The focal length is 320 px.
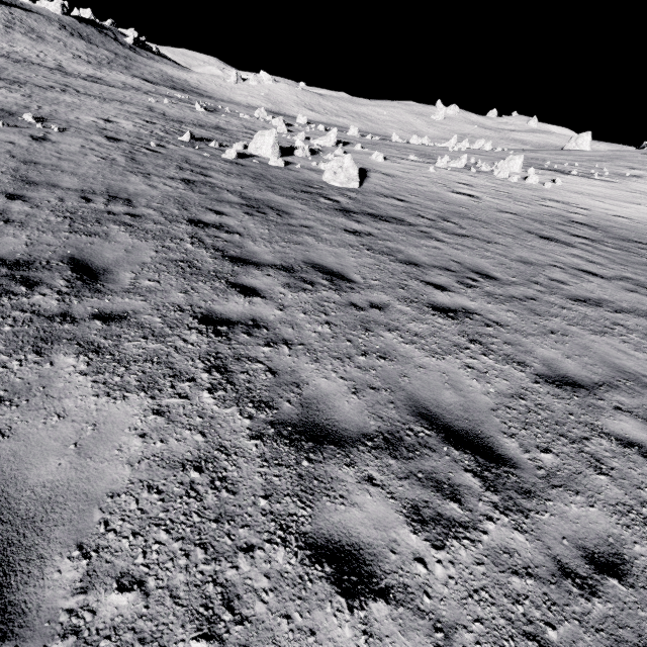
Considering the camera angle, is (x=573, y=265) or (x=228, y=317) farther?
(x=573, y=265)

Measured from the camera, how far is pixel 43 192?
736 centimetres

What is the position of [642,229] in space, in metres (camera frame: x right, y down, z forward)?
(15.38, -4.51, 15.60)

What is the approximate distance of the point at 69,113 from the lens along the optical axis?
1698cm

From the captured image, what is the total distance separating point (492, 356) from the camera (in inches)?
202

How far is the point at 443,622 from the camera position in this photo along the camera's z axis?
2.22m

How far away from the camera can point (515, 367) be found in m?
4.99

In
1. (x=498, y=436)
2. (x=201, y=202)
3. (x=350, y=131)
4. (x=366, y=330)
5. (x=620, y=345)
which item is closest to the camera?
(x=498, y=436)

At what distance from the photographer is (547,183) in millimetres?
21297

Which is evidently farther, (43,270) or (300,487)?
(43,270)

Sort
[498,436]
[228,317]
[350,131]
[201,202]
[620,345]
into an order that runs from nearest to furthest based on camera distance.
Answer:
1. [498,436]
2. [228,317]
3. [620,345]
4. [201,202]
5. [350,131]

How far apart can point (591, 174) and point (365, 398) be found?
3438 centimetres

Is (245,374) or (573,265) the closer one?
(245,374)

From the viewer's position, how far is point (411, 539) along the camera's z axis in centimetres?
263

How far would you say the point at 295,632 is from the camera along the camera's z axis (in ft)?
6.68

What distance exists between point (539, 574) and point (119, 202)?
31.8 feet

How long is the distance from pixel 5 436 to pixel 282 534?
2.44 metres

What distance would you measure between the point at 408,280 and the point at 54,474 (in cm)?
637

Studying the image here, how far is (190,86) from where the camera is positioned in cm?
6494

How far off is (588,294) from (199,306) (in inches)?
363

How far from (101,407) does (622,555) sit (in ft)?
16.1

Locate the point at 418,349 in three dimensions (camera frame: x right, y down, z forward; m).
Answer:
(1.44, 0.39, 4.93)

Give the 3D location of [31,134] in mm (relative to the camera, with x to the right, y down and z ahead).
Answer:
(-10523, -6803, 11672)
